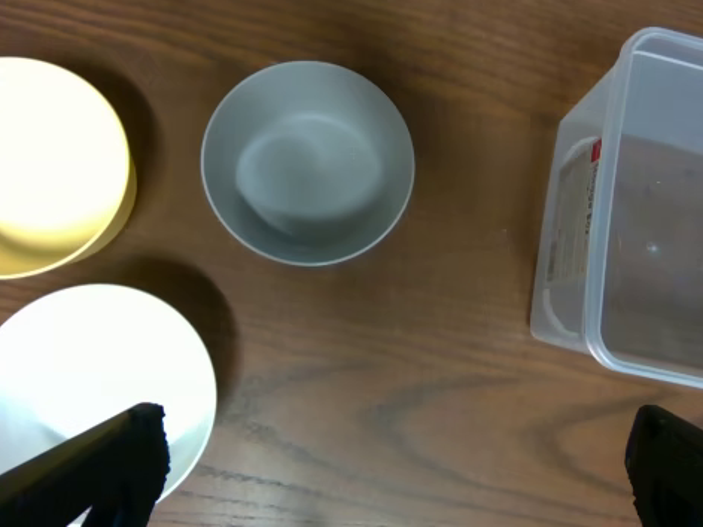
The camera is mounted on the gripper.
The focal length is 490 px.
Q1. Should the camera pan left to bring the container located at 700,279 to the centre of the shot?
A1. No

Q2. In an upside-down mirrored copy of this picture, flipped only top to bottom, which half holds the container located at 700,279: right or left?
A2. Right

